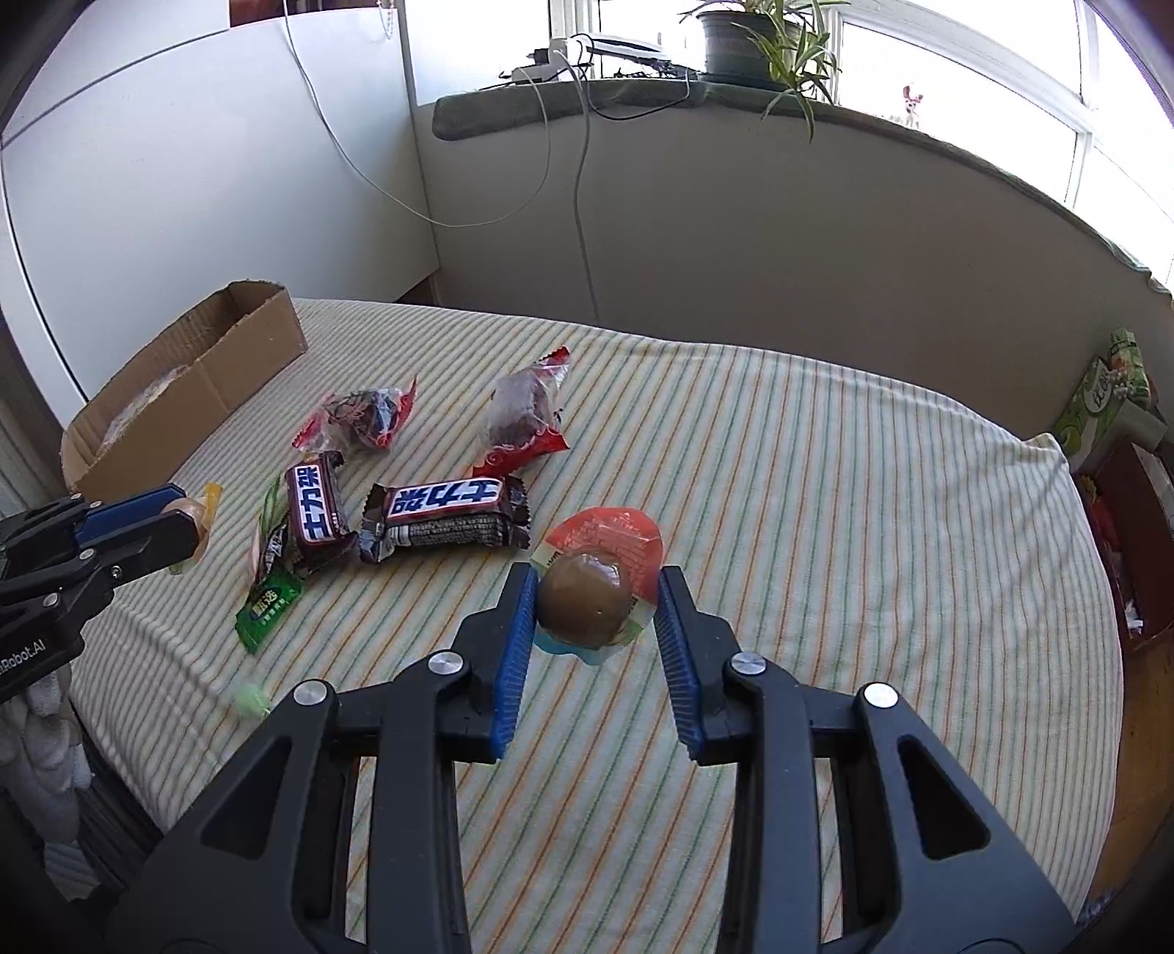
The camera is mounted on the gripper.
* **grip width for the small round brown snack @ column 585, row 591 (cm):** 2.3
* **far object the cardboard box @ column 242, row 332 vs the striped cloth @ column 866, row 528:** cardboard box
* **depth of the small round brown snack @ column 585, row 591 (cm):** 11.0
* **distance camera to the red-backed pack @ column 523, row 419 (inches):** 8.3
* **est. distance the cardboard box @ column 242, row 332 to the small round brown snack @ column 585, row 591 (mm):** 343
